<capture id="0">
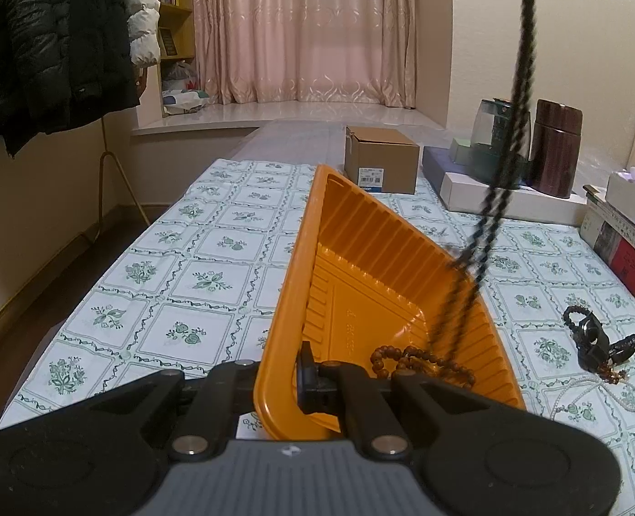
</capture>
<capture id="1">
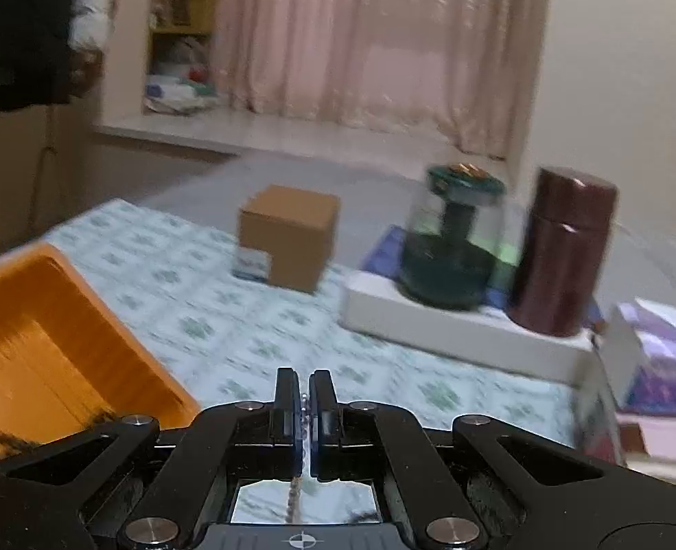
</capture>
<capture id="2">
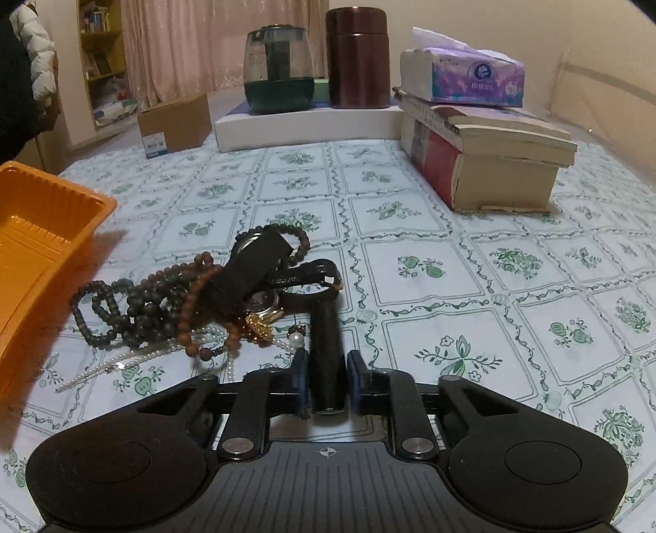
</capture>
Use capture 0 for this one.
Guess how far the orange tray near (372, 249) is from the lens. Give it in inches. approx. 13.4 inches
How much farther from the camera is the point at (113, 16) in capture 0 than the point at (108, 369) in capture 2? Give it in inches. 19.5 inches
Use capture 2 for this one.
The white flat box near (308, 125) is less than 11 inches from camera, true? no
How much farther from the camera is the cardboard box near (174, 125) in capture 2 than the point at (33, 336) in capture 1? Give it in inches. 3.4 inches
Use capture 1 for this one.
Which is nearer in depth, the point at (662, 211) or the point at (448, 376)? the point at (448, 376)
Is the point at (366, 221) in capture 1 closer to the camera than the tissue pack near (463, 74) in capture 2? no
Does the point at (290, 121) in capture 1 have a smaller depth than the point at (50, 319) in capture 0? no
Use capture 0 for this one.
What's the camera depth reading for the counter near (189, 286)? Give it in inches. approx. 15.0 inches
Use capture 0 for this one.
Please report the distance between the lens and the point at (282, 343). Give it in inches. approx. 4.7 inches
